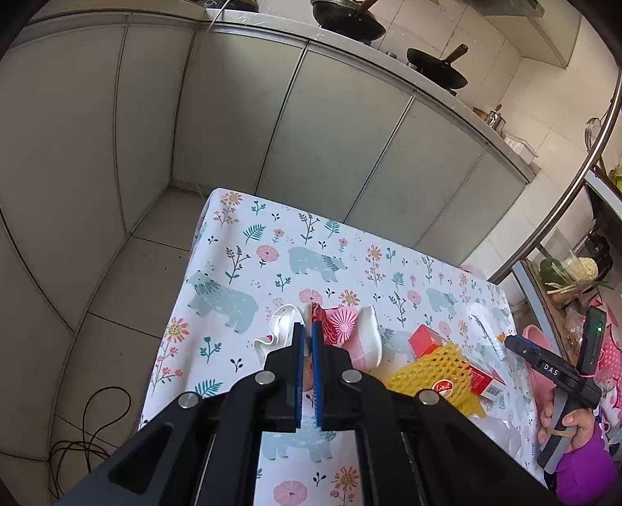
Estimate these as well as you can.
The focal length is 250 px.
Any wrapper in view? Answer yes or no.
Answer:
Yes
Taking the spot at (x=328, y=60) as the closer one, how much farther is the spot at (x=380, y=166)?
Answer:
~27.5 cm
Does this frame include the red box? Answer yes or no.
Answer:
Yes
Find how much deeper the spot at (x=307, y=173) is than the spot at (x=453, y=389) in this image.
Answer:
~76.6 cm
